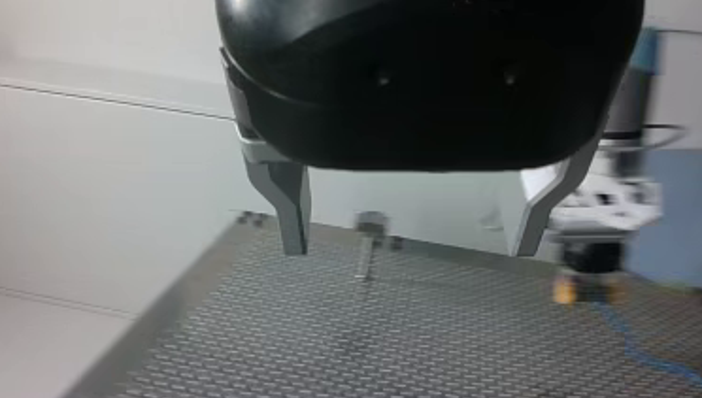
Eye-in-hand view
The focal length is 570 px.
Is it the post at (367,246) or the point at (440,208) that's farther from the camera? Tell me briefly.
Farther: the point at (440,208)
Estimate, in the real 3D scene, the distance from the point at (440,208) to the post at (367,246). Answer in a sentence.
That's roughly 0.64 meters.
How far apart are the point at (150,12) and the point at (395,193) in real space, point to point? Answer in a sentence.
It's about 0.85 meters.
How far does the point at (150,68) lie from the point of view of this shot? Answer in a sentence.
That's 1.69 meters.
Depth to the point at (476,176), please. Tell me briefly.
Roughly 1.38 meters from the viewpoint.
Pick the nearer of the point at (167,55) and the point at (395,193). Answer in a sentence.
That's the point at (395,193).
Tell me the distance between the camera and the point at (150,12). Tell me briefly.
Around 1.62 meters.
